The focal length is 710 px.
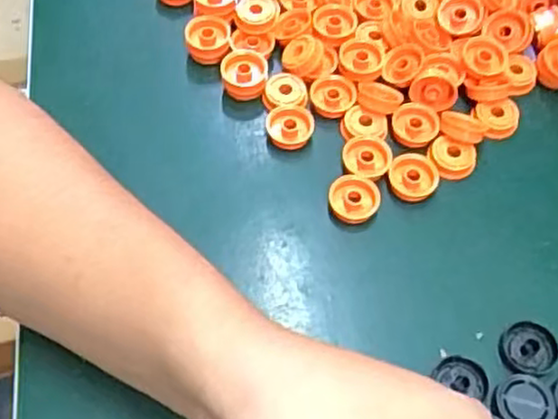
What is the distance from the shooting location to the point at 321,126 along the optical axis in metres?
0.398

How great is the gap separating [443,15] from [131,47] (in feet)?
0.617

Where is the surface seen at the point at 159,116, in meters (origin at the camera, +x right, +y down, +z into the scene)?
(-0.070, -0.054, 0.410)

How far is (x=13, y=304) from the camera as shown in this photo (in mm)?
299

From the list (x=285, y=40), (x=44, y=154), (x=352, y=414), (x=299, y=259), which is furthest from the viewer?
(x=285, y=40)

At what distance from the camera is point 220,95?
416 millimetres

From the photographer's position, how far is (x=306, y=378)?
239 millimetres

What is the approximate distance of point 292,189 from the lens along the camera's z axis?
38.1cm

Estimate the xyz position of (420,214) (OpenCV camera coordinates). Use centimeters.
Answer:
(7.4, 0.2, 37.8)

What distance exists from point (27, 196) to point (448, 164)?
216 millimetres

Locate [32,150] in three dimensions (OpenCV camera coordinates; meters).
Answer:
(-0.106, -0.025, 0.302)

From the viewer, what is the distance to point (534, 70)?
0.416 metres

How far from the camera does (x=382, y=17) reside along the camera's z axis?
1.398ft

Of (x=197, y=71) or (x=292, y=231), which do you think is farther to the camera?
(x=197, y=71)

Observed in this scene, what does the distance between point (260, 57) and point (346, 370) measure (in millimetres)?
214

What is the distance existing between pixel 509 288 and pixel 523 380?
0.048 metres

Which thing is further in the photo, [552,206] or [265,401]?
[552,206]

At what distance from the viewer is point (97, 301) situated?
10.48 inches

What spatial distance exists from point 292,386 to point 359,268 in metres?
0.134

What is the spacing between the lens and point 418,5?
0.426 metres

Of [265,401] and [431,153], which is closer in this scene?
[265,401]

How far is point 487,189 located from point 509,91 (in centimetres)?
6.2

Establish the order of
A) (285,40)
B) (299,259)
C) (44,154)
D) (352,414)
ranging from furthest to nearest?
(285,40) → (299,259) → (44,154) → (352,414)
